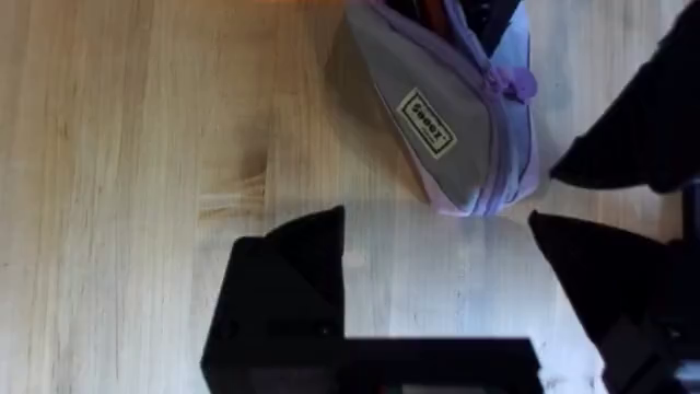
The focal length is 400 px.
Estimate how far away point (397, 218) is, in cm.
27.7
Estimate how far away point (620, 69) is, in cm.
28.3
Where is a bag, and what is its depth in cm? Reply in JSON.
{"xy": [455, 93], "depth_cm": 22.3}
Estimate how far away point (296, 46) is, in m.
0.29
